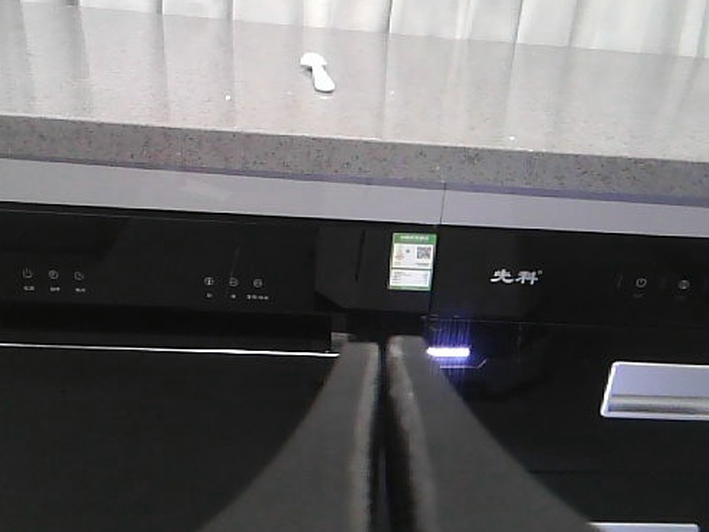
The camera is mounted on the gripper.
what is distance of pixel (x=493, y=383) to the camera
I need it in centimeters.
80.9 cm
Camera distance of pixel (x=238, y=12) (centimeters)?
121.0 cm
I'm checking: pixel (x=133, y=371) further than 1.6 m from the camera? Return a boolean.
false
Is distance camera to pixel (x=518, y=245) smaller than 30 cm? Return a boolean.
false
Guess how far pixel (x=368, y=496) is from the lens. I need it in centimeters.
7.7 cm
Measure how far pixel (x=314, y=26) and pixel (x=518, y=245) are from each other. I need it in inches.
26.8 in
